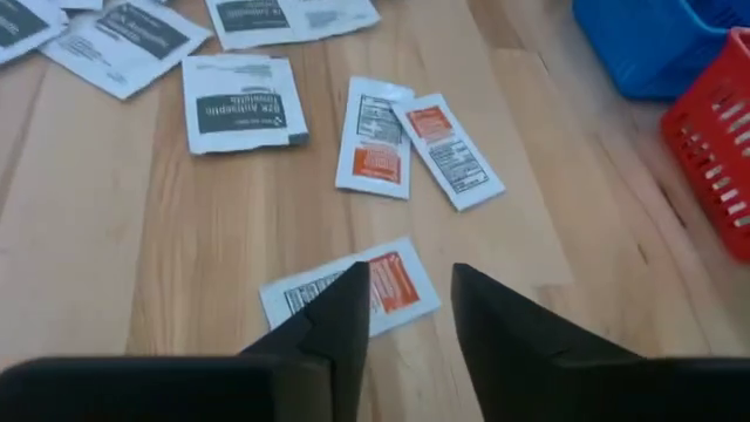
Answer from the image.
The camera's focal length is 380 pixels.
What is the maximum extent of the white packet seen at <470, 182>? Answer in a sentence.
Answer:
The overall length of the white packet seen at <470, 182> works out to 0.063 m.
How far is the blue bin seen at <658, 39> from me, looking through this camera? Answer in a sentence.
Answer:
The blue bin seen at <658, 39> has a depth from the camera of 0.207 m.
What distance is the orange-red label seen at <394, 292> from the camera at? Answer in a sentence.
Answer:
The orange-red label seen at <394, 292> appears at a camera distance of 0.148 m.
